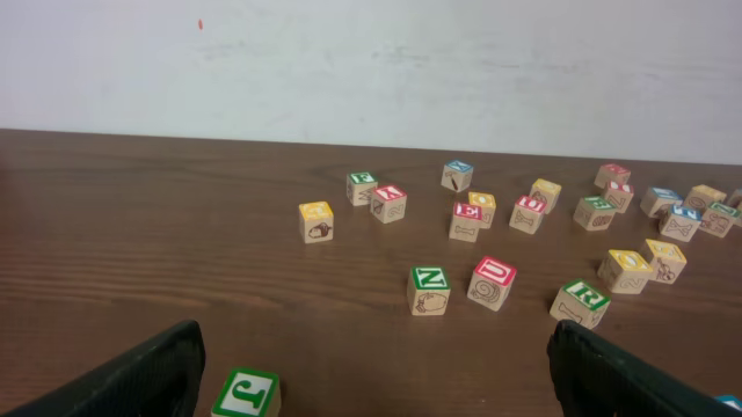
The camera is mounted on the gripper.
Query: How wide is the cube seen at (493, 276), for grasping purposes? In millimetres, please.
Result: 32 millimetres.
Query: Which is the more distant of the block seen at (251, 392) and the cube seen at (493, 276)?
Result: The cube.
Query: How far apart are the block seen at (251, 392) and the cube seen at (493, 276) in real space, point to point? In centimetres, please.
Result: 20.7 centimetres.
